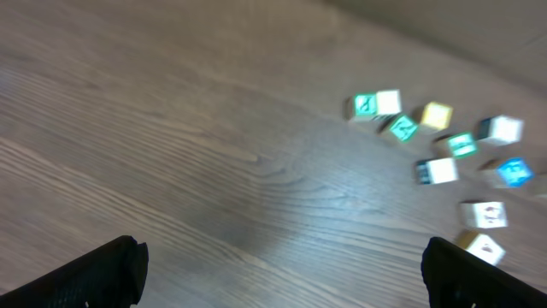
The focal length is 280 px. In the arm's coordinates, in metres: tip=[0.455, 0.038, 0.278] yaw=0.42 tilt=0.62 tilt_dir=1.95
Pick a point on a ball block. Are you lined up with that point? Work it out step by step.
Ball block: pixel (485, 216)
Spot straight below the gripper: (267, 214)
Gap right in the picture ≈ 0.271 m
Gap up in the picture ≈ -0.001 m
Picture right, in the arm's axes = (cos(yaw), sin(yaw)) = (cos(0.42), sin(0.42)) = (0.913, 0.408)
Picture up, in the arm's axes = (-sin(yaw), cos(yaw)) = (-0.408, 0.913)
Move = gap right × picture right + gap up × picture up = 0.271 × (0.913, 0.408) + (-0.001) × (-0.408, 0.913) = (0.248, 0.110) m
New position = tip + move = (0.455, 0.038) + (0.248, 0.110) = (0.703, 0.148) m
Distance to move = √(0.248² + 0.110²) = 0.271 m
Lined up (within 0.02 m)? 0.271 ≥ 0.02, so no
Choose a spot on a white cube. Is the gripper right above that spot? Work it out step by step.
White cube: pixel (438, 170)
Spot straight below the gripper: (267, 214)
Gap right in the picture ≈ 0.216 m
Gap up in the picture ≈ 0.057 m
Picture right, in the arm's axes = (cos(yaw), sin(yaw)) = (cos(0.42), sin(0.42)) = (0.913, 0.408)
Picture up, in the arm's axes = (-sin(yaw), cos(yaw)) = (-0.408, 0.913)
Move = gap right × picture right + gap up × picture up = 0.216 × (0.913, 0.408) + 0.057 × (-0.408, 0.913) = (0.174, 0.140) m
New position = tip + move = (0.455, 0.038) + (0.174, 0.140) = (0.629, 0.178) m
Distance to move = √(0.174² + 0.140²) = 0.223 m
Lined up (within 0.02 m)? 0.223 ≥ 0.02, so no
